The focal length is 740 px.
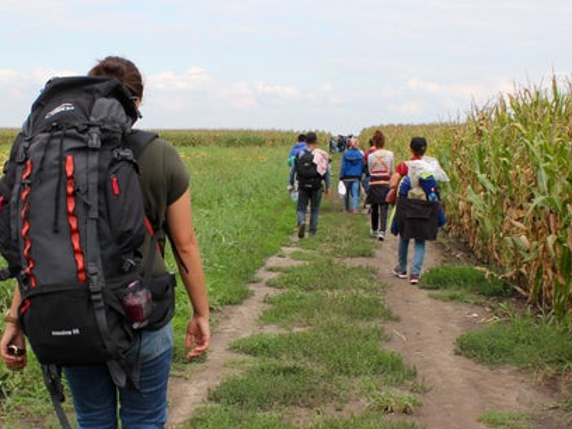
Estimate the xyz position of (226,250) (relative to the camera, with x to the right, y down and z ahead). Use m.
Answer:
(-0.90, 0.54, 11.01)

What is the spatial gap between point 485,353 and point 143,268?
4.53 m

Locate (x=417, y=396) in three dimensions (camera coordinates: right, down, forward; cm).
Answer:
(98, 135, 547)

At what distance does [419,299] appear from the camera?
8.77 m

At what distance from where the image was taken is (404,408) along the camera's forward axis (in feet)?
16.9

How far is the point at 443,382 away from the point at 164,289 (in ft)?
11.9

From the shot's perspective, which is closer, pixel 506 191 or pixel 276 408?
pixel 276 408

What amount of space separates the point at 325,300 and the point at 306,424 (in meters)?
3.43

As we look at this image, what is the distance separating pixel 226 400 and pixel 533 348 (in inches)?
118

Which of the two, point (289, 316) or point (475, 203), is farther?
point (475, 203)

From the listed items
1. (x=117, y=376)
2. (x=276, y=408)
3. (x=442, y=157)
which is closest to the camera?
(x=117, y=376)

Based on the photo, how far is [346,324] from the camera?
720cm

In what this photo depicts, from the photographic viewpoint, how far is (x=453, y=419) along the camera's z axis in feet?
16.7

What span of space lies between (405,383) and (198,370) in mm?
1650

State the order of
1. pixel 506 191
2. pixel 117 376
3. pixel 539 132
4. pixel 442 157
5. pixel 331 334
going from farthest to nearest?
1. pixel 442 157
2. pixel 506 191
3. pixel 539 132
4. pixel 331 334
5. pixel 117 376

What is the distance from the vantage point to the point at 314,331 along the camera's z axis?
689cm

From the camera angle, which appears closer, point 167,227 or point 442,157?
point 167,227

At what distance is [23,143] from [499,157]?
8391mm

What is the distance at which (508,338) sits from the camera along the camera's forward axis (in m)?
6.92

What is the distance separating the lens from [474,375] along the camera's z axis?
6.13 meters

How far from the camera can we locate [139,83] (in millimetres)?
3136

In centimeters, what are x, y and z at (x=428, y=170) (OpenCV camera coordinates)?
(182, -56, 956)

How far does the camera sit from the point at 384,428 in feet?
15.4
